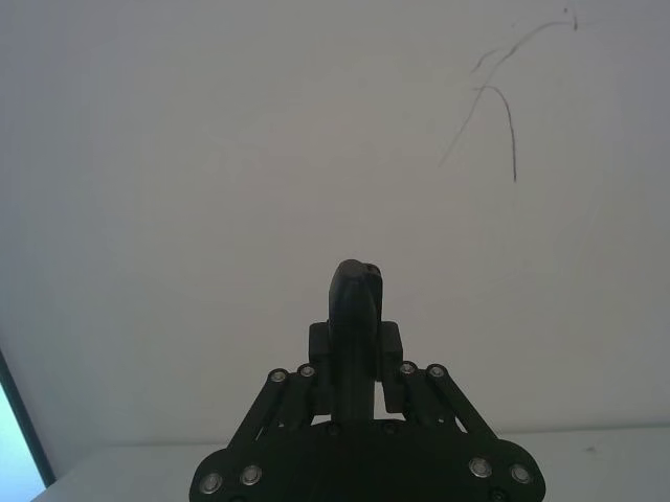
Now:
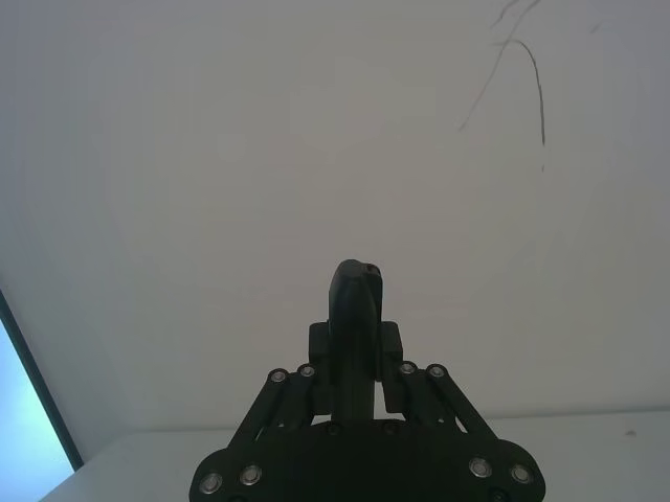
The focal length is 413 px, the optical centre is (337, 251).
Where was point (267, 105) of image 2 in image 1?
[261, 132]
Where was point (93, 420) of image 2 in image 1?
[69, 434]
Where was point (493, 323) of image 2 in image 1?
[466, 343]
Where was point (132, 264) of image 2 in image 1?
[120, 277]
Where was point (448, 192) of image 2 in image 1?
[428, 220]
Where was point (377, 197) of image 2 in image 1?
[361, 222]
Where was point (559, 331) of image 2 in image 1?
[526, 351]
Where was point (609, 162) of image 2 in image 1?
[572, 199]
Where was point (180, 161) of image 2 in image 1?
[174, 181]
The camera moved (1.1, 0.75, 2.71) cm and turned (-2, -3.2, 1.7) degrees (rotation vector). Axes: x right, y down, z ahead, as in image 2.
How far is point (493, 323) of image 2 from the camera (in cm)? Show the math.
Match in image 1: (466, 343)
Lens distortion: small
Corrected for the turn = (466, 343) rotated by (2, 3.2, -1.7) degrees = (493, 325)
Parallax in y = 325 - 323 = 2 px, too small to triangulate
Estimated depth ≈ 48.2 cm
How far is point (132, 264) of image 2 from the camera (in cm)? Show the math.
Match in image 1: (120, 277)
Lens distortion: small
Corrected for the turn = (120, 277) rotated by (2, 3.2, -1.7) degrees = (150, 268)
Parallax in x = 150 - 132 = 18 px
Pixels from centre = 150 - 337 = -187 px
Depth = (focal length × move right - pixels from centre × move ahead) / parallax = (413 × 1.1 - (-187) × 2.71) / 18 = (454.3 - (-506.77)) / 18 = 961.07 / 18 = 53.4 cm
